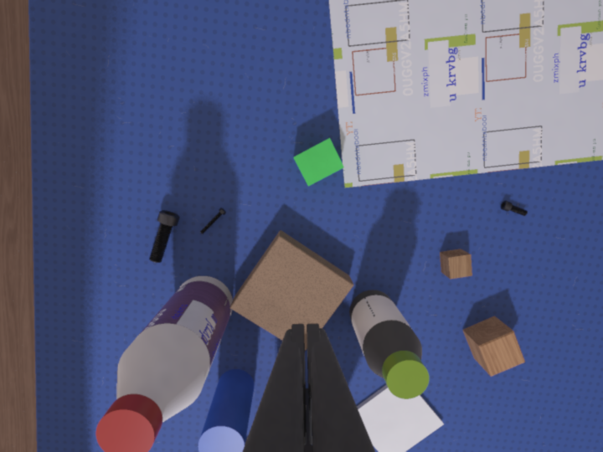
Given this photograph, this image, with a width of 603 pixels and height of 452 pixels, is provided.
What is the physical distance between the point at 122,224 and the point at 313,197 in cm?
18.3

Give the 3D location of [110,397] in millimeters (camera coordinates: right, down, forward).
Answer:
(-197, 177, 382)

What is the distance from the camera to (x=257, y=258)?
359mm

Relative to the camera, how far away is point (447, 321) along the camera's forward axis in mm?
377

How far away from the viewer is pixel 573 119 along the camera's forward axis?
343 mm

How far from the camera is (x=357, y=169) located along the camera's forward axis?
1.136 feet

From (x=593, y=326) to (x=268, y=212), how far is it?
0.356 meters

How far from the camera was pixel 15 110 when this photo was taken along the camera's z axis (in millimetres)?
1017

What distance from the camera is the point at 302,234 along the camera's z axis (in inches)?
14.03

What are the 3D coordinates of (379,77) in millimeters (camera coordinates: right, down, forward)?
(71, -134, 332)

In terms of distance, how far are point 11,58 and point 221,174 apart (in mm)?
1042

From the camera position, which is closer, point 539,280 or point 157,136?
point 157,136

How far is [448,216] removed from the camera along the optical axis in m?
0.357

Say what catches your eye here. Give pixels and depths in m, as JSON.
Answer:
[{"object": "box", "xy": [291, 288], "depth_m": 0.336}, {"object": "bottle", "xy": [166, 365], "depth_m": 0.225}, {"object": "cylinder", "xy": [229, 413], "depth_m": 0.314}, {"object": "cube", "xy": [456, 264], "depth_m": 0.344}, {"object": "bolt", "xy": [213, 220], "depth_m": 0.347}, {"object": "block", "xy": [318, 161], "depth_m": 0.317}]

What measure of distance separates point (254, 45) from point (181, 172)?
0.131m

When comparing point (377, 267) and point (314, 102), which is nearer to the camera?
point (314, 102)

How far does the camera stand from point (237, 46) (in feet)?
1.063
